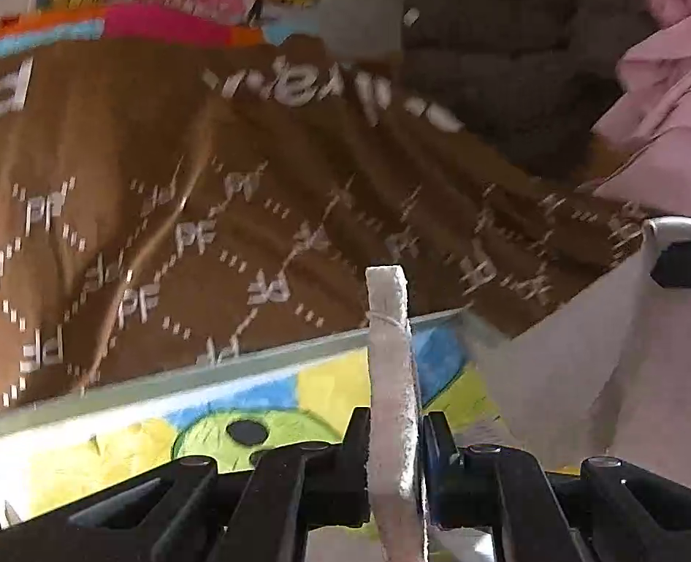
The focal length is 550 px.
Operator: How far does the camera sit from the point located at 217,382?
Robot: about 32.7 centimetres
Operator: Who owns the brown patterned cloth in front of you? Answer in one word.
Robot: Unknown
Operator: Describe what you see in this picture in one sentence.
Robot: A black gripper holds a thin, pale strip upright in front of a colorful picture with a green cartoon-like shape, with brown patterned fabric, a dark padded surface and pink cloth behind it.
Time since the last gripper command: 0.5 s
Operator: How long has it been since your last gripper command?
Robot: It has been 0.5 s since my last gripper command.
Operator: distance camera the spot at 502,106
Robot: about 70.7 centimetres
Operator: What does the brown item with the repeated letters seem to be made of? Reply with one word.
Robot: Fabric
